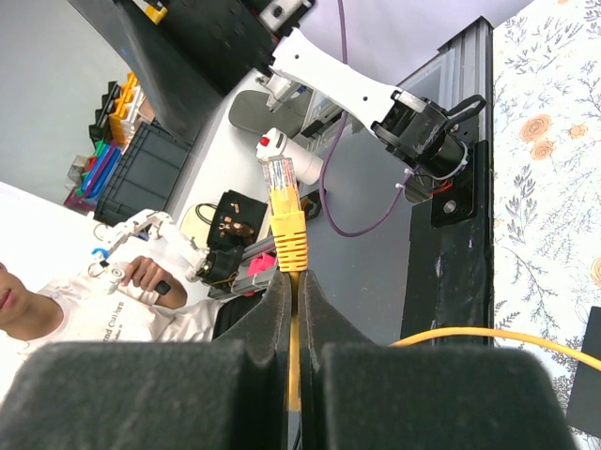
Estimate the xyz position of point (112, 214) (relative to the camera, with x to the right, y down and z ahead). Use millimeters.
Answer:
(-1042, -83, 2028)

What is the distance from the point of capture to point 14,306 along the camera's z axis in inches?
34.11

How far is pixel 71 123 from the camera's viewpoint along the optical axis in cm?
221.7

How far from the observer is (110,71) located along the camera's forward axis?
7.720ft

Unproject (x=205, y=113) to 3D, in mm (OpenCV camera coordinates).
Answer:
(-43, -52, 165)

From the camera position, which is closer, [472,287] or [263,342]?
[263,342]

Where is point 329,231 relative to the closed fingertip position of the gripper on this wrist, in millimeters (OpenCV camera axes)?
(62, -15, 646)

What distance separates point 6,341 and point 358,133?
1.011 metres

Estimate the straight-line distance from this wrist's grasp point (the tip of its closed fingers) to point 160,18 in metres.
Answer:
0.146

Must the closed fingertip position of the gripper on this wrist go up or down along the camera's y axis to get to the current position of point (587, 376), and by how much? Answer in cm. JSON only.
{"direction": "down", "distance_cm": 10.3}

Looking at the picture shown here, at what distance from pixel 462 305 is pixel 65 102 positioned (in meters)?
2.552

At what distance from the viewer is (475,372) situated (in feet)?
0.107

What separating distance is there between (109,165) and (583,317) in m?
2.345

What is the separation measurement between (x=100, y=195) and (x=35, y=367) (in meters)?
2.311

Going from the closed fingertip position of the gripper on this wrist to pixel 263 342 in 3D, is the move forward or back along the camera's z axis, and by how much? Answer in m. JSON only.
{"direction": "back", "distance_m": 0.073}

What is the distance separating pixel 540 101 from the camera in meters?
0.474

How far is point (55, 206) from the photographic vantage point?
1849 millimetres

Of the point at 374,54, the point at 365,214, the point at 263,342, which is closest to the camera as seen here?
the point at 263,342

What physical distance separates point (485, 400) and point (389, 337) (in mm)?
520

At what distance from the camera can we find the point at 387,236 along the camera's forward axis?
24.50 inches

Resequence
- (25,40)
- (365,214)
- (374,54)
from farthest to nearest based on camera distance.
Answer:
1. (25,40)
2. (374,54)
3. (365,214)

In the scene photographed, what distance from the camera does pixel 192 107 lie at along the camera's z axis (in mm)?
159

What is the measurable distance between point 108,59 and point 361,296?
8.246 feet

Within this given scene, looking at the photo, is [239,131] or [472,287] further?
[239,131]

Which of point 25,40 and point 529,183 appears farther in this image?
point 25,40

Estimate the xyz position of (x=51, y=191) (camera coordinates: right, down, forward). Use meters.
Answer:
(-1.450, -0.218, 2.120)

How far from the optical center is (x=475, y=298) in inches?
17.15
